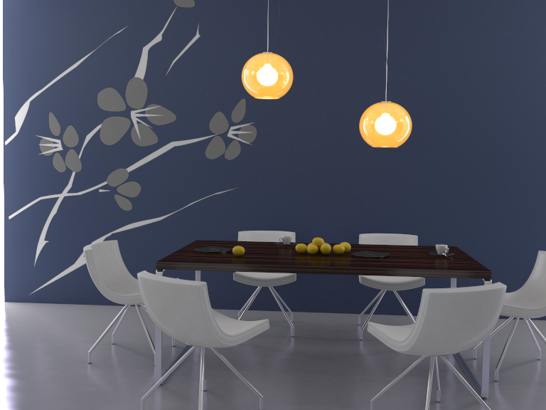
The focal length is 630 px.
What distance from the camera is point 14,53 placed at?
20.0 ft

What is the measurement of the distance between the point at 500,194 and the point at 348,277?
5.20 ft

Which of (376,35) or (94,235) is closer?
(376,35)

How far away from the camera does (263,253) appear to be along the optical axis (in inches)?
173

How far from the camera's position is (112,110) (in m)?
6.05

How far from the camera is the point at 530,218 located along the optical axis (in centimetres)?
571

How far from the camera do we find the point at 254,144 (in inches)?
233

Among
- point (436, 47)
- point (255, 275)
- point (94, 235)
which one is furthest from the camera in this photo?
point (94, 235)

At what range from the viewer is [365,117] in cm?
422

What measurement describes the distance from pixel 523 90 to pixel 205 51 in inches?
116

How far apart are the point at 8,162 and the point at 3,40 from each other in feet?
3.86

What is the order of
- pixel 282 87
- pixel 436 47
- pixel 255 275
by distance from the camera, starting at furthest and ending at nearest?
pixel 436 47 > pixel 255 275 > pixel 282 87

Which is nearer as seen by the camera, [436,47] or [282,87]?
[282,87]

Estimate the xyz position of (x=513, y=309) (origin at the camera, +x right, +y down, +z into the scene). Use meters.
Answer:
(1.57, 0.68, 4.08)

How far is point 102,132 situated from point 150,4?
1289 mm

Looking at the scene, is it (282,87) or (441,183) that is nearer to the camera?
(282,87)

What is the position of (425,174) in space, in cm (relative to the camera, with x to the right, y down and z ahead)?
(141, -29, 578)

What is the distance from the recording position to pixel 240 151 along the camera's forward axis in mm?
5944

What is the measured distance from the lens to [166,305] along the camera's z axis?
129 inches

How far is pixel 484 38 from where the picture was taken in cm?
565

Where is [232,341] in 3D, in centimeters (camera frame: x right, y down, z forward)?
(-22, 72, 338)

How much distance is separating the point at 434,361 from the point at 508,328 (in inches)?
89.2

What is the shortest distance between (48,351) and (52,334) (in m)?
0.45
